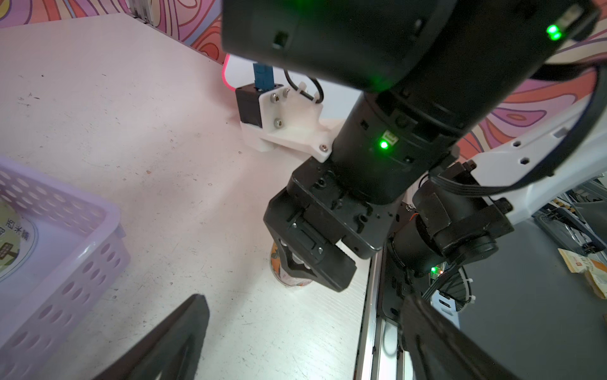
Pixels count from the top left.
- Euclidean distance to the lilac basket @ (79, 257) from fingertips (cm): 15
